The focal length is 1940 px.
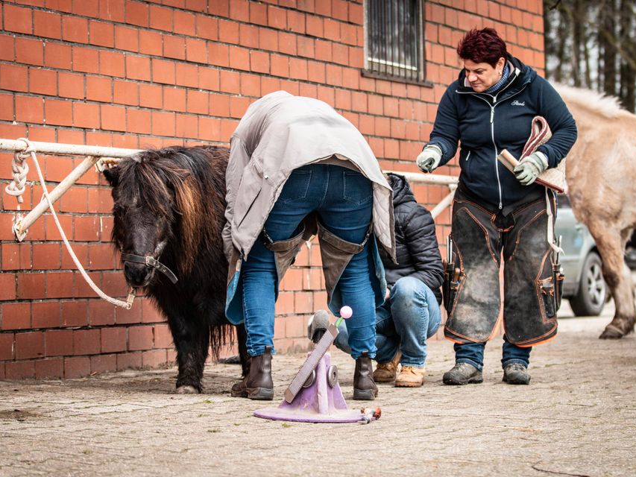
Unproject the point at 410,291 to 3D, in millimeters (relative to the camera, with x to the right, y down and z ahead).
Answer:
(539, 307, 11319)

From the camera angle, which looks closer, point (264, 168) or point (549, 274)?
point (264, 168)

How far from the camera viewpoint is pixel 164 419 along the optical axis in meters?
8.88

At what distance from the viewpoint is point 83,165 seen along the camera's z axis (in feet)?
39.2

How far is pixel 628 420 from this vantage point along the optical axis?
9.08 meters

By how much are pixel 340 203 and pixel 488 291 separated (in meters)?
2.61

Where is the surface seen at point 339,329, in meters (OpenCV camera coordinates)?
(0.14, 0.58, 12.22)

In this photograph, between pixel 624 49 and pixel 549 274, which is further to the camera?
pixel 624 49

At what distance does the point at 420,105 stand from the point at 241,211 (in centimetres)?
941

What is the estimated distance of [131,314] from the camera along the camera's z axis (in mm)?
13815

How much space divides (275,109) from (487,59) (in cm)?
189

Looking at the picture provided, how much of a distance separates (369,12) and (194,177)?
794 centimetres

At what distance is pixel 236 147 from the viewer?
10157 millimetres

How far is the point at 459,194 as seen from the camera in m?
12.3

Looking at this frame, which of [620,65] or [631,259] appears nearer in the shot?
[631,259]

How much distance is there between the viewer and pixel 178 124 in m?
14.5

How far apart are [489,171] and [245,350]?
183 centimetres

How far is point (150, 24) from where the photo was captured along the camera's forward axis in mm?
14159

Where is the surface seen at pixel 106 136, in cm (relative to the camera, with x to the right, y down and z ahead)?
(-148, -71, 1355)

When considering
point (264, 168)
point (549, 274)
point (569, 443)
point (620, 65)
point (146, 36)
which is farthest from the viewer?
point (620, 65)

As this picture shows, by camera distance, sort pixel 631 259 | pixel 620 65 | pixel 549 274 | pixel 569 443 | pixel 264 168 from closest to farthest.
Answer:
pixel 569 443 < pixel 264 168 < pixel 549 274 < pixel 631 259 < pixel 620 65

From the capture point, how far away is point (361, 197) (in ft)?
32.0

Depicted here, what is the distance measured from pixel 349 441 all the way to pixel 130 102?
6460 mm
